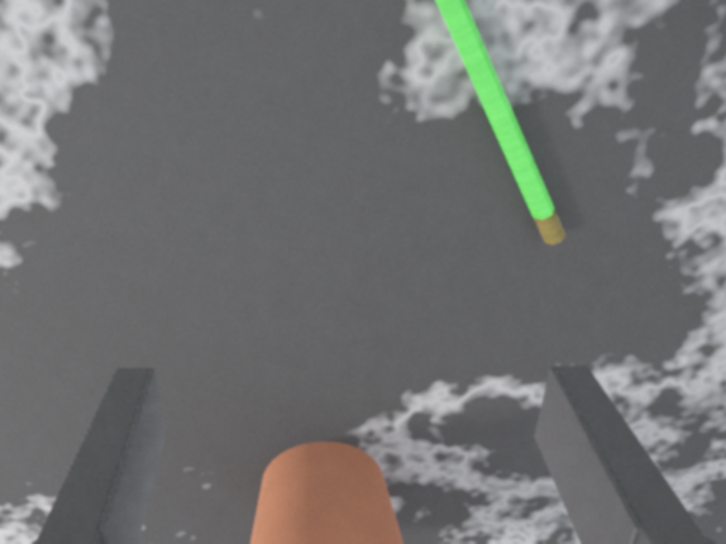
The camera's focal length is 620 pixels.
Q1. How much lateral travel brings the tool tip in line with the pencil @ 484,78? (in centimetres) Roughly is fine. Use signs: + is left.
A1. -5

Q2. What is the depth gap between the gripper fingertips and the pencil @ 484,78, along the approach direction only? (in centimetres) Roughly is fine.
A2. 11

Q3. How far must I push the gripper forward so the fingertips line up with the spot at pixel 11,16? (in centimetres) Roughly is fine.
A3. 12

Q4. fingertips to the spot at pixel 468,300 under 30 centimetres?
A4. yes

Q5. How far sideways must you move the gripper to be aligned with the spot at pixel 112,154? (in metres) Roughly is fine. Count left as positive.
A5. 0.08

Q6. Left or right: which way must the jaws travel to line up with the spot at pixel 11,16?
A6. left

